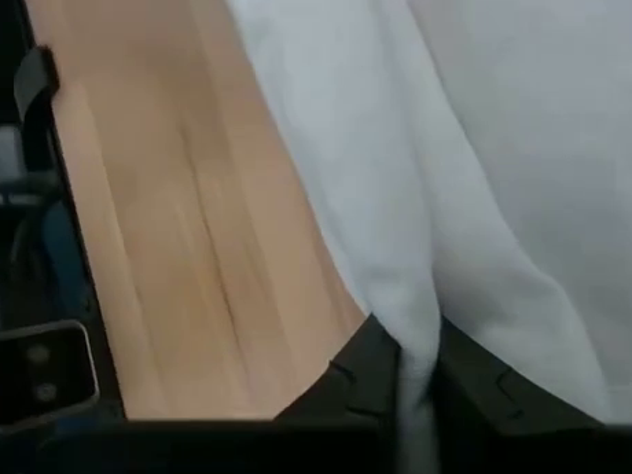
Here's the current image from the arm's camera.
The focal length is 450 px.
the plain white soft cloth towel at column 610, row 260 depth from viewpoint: 3.7 inches
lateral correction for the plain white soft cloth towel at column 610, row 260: right
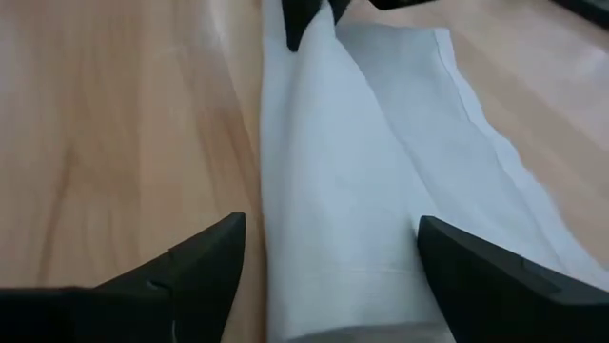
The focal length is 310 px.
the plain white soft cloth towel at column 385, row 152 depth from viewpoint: 5.0 inches
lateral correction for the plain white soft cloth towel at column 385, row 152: right
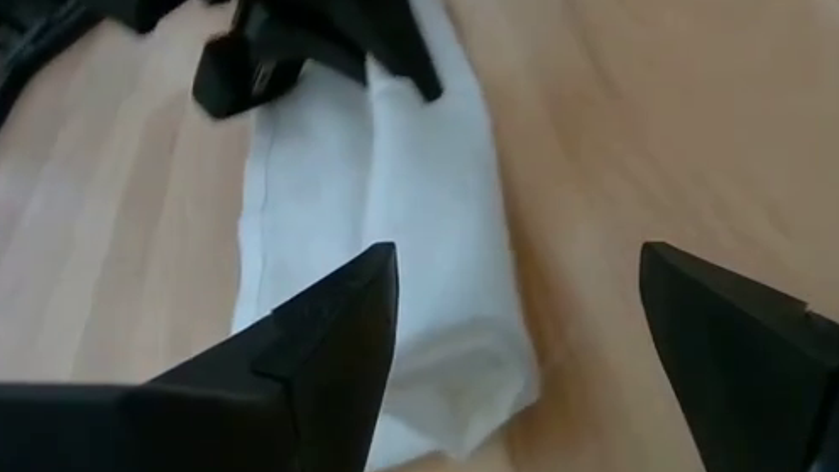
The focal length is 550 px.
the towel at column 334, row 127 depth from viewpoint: 11.3 inches
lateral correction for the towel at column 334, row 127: left
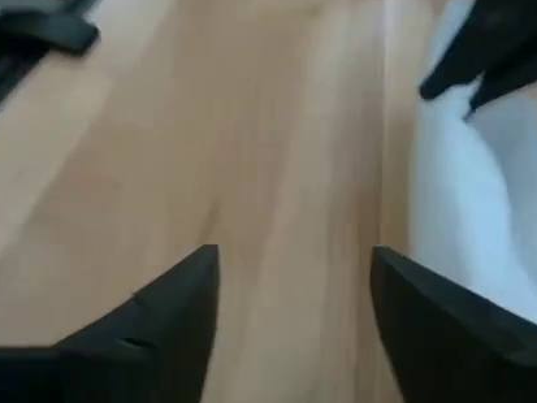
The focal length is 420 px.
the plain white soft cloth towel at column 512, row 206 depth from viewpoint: 7.5 inches
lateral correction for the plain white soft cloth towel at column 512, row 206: right
